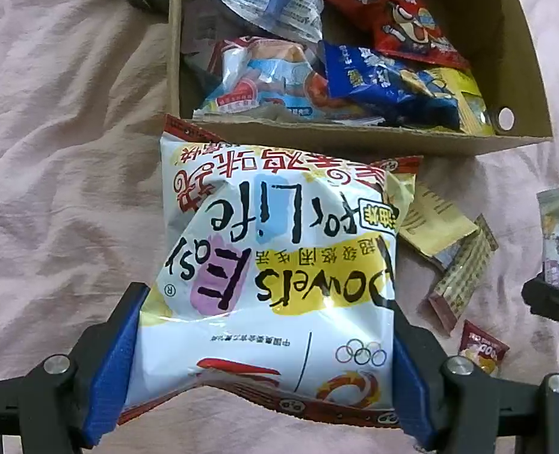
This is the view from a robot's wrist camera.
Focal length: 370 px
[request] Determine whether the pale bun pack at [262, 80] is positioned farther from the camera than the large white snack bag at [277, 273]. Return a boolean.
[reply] True
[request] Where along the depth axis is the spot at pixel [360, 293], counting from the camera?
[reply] 9.2 cm
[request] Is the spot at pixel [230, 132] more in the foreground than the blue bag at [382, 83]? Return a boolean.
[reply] True
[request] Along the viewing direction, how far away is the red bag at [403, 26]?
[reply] 23.7 cm
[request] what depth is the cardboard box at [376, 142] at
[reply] 20.8 cm
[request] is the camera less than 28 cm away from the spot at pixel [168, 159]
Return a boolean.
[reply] True
